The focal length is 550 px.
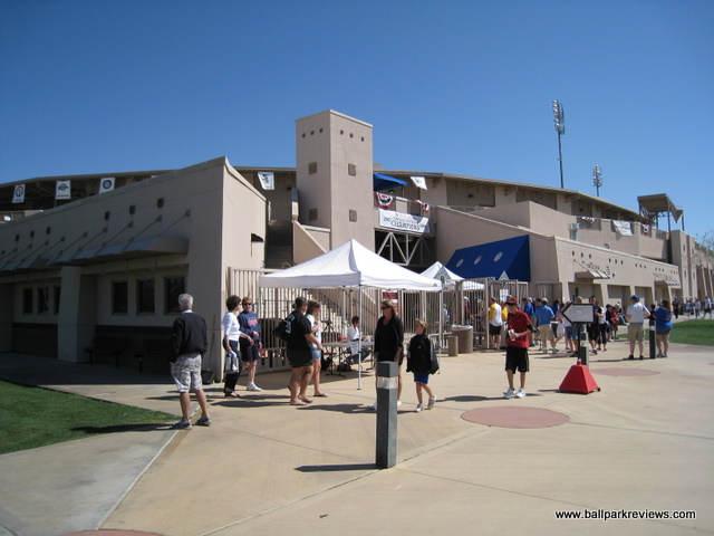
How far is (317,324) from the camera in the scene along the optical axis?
10.0 meters

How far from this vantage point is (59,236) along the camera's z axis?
18.0 m

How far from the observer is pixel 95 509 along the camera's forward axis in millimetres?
4754

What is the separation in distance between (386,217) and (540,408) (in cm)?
2027

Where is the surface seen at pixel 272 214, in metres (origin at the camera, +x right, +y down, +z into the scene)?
(-5.14, -3.23, 33.28)

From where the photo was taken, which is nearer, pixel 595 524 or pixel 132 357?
pixel 595 524

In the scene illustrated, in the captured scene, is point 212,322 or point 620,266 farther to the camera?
point 620,266

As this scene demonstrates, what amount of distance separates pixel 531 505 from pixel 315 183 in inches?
839

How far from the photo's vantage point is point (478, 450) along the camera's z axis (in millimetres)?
6219

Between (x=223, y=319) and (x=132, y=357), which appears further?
(x=132, y=357)

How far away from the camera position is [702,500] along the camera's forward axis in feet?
14.8

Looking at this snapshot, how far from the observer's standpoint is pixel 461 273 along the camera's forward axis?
28.4 meters

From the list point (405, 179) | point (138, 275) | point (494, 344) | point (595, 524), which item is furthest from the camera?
point (405, 179)

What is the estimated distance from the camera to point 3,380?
1319cm

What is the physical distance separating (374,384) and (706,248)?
185 feet

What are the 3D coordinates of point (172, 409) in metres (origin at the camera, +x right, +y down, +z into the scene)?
(-3.10, 2.37, 9.16)

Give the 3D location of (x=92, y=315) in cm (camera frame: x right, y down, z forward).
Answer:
(-787, 141, 1622)

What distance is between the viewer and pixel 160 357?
13.6m

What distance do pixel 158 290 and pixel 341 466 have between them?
960 cm

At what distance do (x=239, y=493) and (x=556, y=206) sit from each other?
43248 mm

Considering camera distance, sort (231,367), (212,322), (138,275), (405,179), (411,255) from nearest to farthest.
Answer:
(231,367) < (212,322) < (138,275) < (411,255) < (405,179)

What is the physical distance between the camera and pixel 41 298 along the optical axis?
63.7ft

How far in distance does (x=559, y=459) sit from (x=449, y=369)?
313 inches
